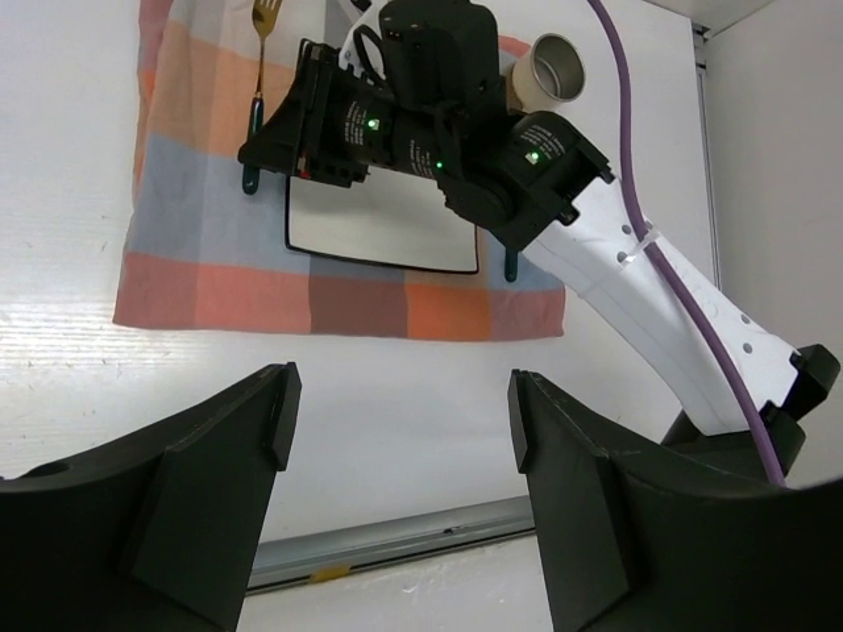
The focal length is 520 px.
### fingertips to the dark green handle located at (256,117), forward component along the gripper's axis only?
37.1cm

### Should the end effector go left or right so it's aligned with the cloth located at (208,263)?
left

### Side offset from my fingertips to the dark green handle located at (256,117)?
left by 15.3cm

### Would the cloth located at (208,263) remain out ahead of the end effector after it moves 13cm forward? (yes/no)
yes

